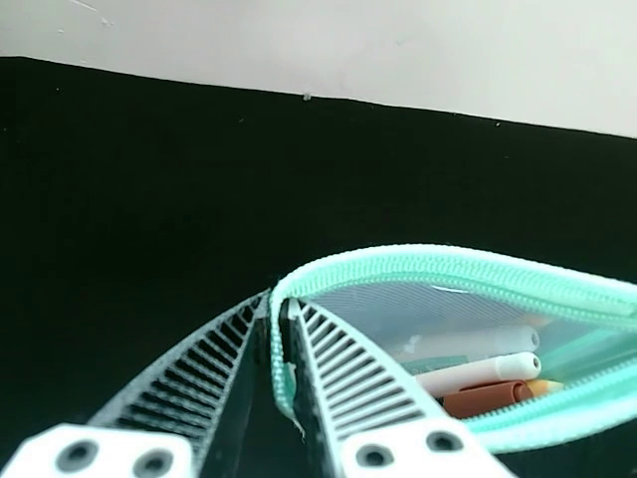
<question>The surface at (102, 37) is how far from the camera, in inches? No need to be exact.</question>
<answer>Looks like 15 in.</answer>
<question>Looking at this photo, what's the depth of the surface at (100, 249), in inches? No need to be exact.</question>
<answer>Somewhere near 13 in.</answer>
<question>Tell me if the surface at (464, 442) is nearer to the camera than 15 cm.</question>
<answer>Yes</answer>
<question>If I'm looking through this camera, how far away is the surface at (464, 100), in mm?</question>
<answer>Estimated at 359 mm.</answer>
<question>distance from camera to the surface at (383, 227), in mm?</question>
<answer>Close to 326 mm.</answer>
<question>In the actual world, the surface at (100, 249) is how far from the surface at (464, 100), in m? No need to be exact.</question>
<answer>Close to 0.30 m.</answer>
